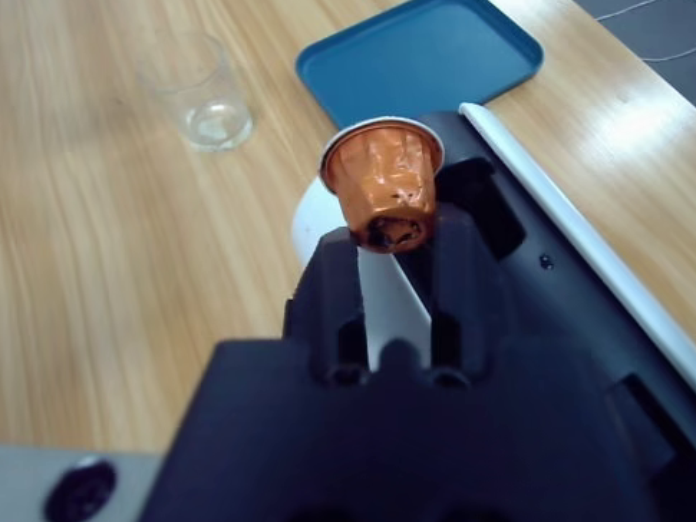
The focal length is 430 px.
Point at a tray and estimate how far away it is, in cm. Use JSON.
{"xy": [444, 49], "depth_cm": 47.0}
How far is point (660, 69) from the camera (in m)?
1.47
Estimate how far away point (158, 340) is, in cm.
33.7
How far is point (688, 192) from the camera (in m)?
0.39
